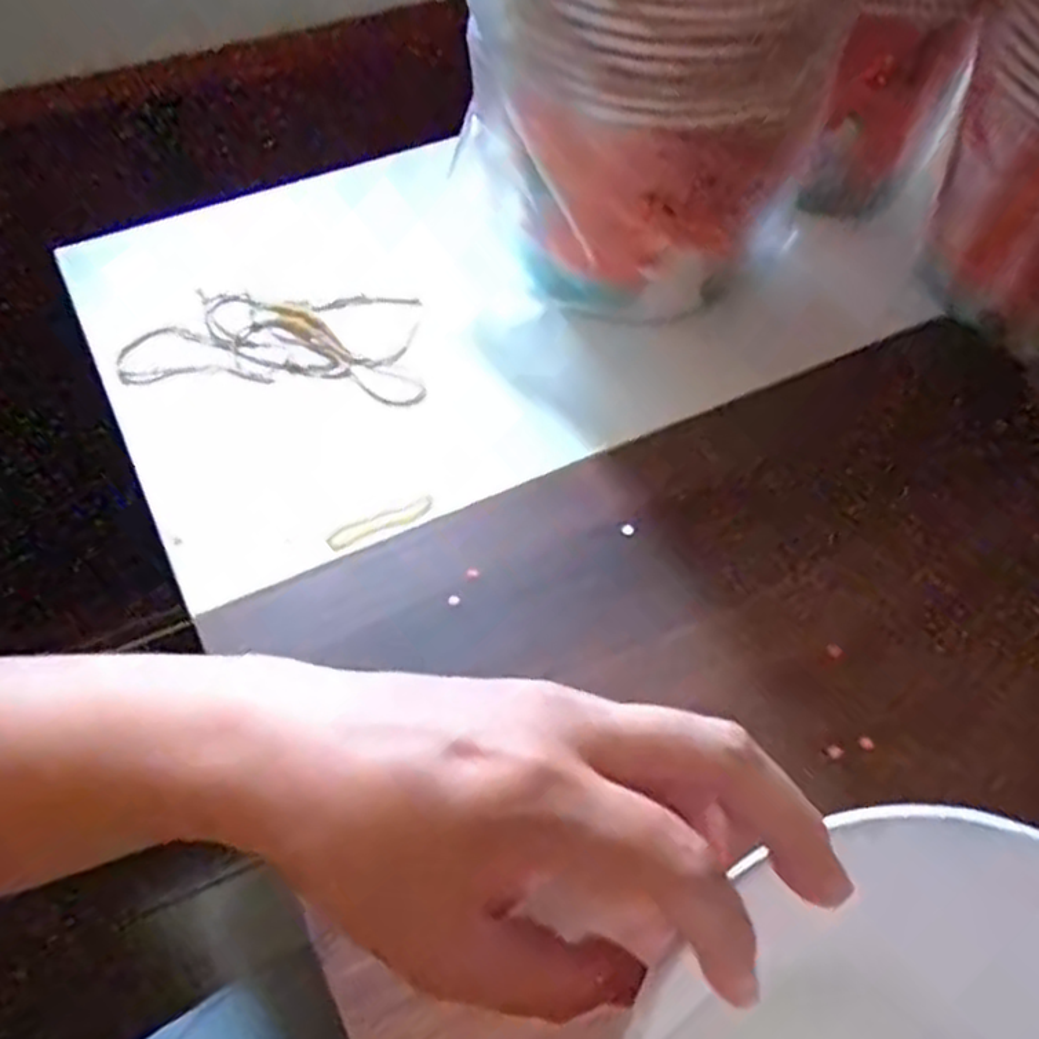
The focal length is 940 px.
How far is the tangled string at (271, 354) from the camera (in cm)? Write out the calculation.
Opposite edges: (114, 362), (425, 386)
Actual size ≈ 16.9 cm
Size in the image = √((425 - 114)² + (386 - 362)²) = 312 px
Distance from the camera = focal length × actual size / size in the image = 940 × 16.9 / 312 = 50.9 cm
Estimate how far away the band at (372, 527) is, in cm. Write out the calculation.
Opposite edges: (326, 543), (432, 504)
Actual size ≈ 5.4 cm
Size in the image = √((432 - 326)² + (543 - 504)²) = 113 px
Distance from the camera = focal length × actual size / size in the image = 940 × 5.4 / 113 = 44.9 cm
